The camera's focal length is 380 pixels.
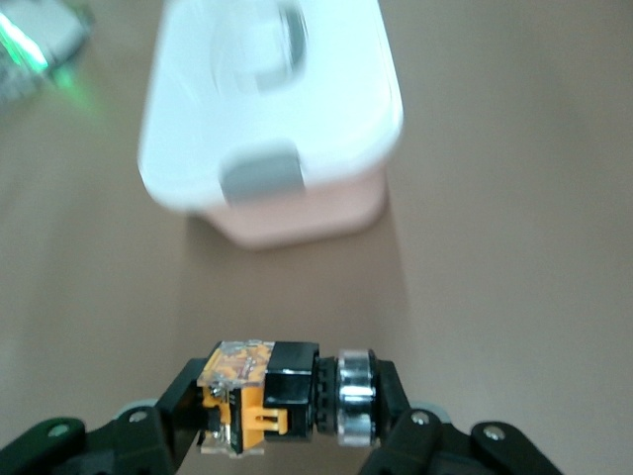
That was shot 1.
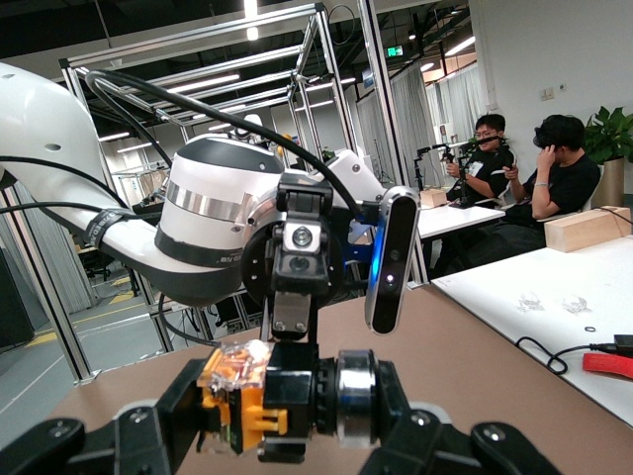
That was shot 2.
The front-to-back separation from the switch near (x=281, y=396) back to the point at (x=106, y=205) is 296 mm.
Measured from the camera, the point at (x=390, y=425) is 119 mm away.
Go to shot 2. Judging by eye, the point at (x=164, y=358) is 1247 mm from the camera.
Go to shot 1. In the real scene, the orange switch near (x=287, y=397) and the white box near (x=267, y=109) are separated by 255 mm, point to point.
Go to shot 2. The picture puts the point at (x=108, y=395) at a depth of 1087 mm.
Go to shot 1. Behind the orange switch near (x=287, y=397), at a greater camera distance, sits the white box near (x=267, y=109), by 194 mm.
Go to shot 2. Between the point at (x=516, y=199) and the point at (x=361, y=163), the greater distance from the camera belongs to the point at (x=516, y=199).
